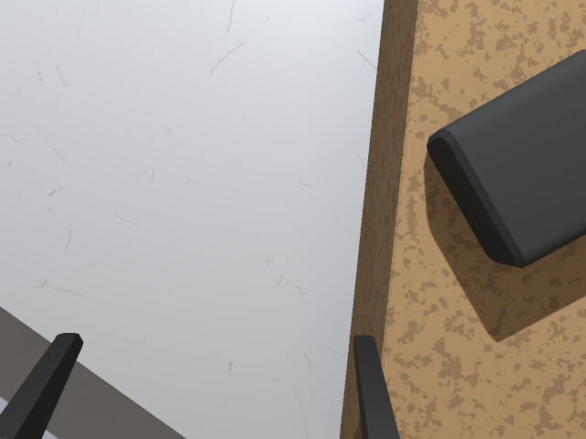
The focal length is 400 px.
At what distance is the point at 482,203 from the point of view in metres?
0.11

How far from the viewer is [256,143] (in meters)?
0.22

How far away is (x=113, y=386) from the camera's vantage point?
0.22 meters

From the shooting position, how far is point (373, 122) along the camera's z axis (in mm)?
208

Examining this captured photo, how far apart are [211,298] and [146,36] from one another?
0.15 m

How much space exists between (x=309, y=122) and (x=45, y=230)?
0.16 m

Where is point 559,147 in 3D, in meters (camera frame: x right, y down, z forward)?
(0.070, -0.019, 0.103)

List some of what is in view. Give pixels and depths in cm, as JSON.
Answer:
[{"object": "plug", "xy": [521, 165], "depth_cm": 10.4}, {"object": "box", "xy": [426, 256], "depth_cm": 12.6}]

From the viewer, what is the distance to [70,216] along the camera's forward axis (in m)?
0.22

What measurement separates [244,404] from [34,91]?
211 millimetres

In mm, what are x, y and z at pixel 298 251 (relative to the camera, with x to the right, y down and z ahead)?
(3, 18, 216)

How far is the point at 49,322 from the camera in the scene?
0.730 ft

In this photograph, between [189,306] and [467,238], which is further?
[189,306]

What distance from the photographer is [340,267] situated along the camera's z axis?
0.21 meters

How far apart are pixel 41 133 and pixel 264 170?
0.419ft

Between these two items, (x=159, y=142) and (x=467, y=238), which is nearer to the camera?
(x=467, y=238)

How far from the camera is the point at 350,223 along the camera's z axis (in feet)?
0.70
